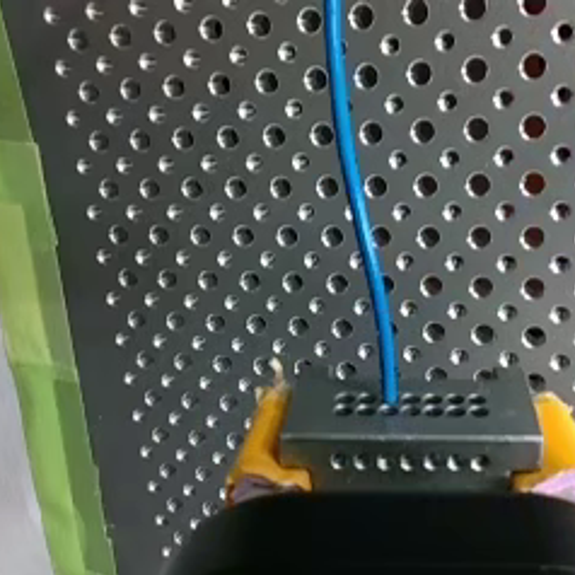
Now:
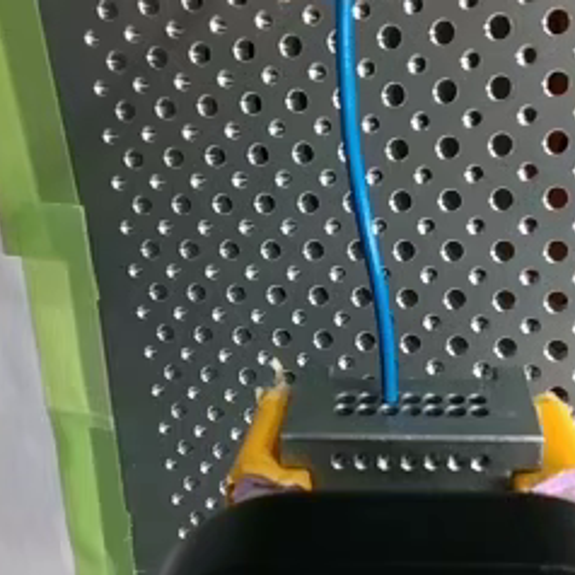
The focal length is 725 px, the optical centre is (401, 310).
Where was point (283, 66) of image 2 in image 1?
[252, 46]
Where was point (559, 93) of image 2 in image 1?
[535, 76]
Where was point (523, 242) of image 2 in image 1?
[499, 228]
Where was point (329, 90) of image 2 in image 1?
[300, 71]
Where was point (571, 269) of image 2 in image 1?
[548, 255]
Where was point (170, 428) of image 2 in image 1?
[144, 416]
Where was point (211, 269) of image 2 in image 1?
[182, 255]
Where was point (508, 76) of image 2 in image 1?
[484, 58]
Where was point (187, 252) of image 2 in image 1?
[156, 238]
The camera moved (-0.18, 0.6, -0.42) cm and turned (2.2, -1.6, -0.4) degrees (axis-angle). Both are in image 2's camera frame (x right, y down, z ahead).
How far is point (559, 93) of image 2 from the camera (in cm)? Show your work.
Same point in image 1: (535, 76)
Lens distortion: small
Without the rotation = (535, 76) rotated by (-2.2, 1.6, 0.4) degrees = (556, 106)
Parallax in y = 106 − 93 = 13 px
Pixels from centre = 106 − 310 = -204 px
Depth = (focal length × move down − pixels from centre × move ahead) / parallax = (725 × 0.6 − (-204) × (-0.42)) / 13 = (435 − 85.68) / 13 = 349.32 / 13 = 26.9 cm
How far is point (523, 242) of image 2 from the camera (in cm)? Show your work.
Same point in image 1: (499, 228)
Lens distortion: small
Without the rotation = (499, 228) rotated by (-2.2, 1.6, 0.4) degrees = (520, 257)
Parallax in y = 257 − 242 = 15 px
Pixels from centre = 257 − 310 = -53 px
Depth = (focal length × move down − pixels from centre × move ahead) / parallax = (725 × 0.6 − (-53) × (-0.42)) / 15 = (435 − 22.26) / 15 = 412.74 / 15 = 27.5 cm
